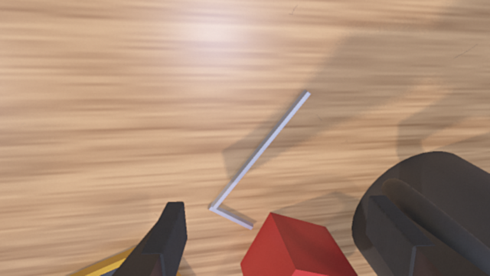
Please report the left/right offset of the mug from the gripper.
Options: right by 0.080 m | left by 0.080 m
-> right by 0.080 m
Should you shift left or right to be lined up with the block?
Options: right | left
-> right
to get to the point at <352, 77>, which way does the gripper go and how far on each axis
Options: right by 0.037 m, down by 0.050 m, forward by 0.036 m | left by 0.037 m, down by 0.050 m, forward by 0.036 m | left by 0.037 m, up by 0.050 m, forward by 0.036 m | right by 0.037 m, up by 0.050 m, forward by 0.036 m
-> right by 0.037 m, up by 0.050 m, forward by 0.036 m
